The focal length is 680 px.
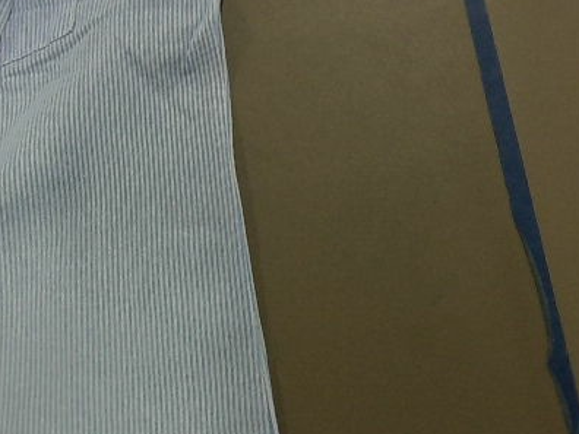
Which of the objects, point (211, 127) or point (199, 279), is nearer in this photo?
point (199, 279)

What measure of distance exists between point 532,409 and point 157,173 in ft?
0.650

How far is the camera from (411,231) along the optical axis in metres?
0.315

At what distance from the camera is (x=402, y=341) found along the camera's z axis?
30.1cm

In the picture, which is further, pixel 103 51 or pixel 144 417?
pixel 103 51

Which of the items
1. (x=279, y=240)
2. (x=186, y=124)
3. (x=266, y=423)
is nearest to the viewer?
(x=266, y=423)

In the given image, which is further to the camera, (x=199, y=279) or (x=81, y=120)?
(x=81, y=120)

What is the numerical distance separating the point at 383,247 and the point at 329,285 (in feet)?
0.099

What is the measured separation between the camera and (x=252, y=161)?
0.330 metres

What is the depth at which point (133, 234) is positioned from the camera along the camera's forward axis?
0.322 metres

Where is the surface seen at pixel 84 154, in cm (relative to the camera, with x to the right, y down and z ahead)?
(-10.3, -3.2, 33.2)

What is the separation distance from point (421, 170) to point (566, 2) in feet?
0.370

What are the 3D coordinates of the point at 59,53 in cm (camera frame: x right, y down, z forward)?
(-12.4, -8.8, 35.4)

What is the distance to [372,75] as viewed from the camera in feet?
1.113

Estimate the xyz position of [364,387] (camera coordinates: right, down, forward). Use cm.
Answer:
(3.2, 7.4, 29.7)

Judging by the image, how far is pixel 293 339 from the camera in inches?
11.99

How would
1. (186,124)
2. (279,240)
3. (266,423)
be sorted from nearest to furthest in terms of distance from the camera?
1. (266,423)
2. (279,240)
3. (186,124)

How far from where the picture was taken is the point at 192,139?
1.100 feet

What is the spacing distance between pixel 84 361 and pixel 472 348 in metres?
0.173

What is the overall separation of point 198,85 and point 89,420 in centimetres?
17.1

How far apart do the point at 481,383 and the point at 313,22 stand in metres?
0.192

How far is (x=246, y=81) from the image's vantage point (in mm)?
344

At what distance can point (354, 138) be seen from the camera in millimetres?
330
